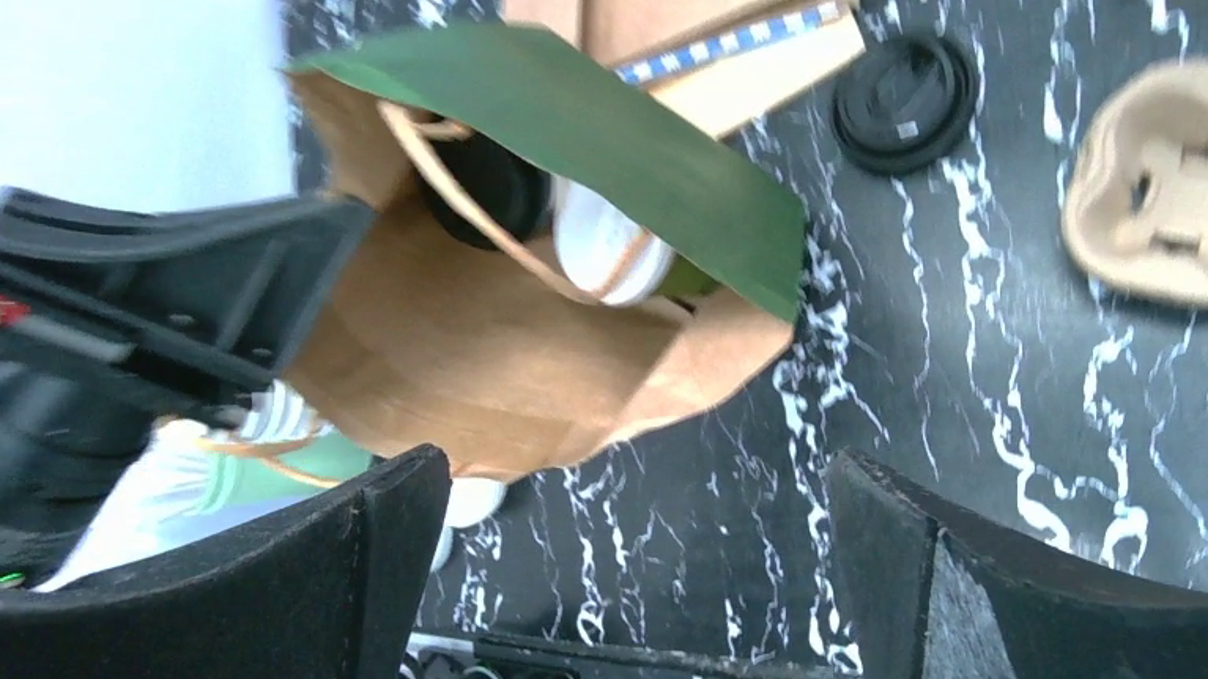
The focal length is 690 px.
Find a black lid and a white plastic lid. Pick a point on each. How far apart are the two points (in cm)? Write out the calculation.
Black lid: at (906, 90), depth ~ 41.7 cm
White plastic lid: at (596, 232), depth ~ 37.9 cm
Offset across the image ~ 20.9 cm
Depth offset = 41.7 - 37.9 = 3.8 cm
Total distance = sqrt(offset across the image**2 + depth offset**2) = sqrt(20.9**2 + 3.8**2) = 21.2 cm
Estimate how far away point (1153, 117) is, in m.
0.337
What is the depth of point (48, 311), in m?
0.225
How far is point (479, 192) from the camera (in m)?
0.361
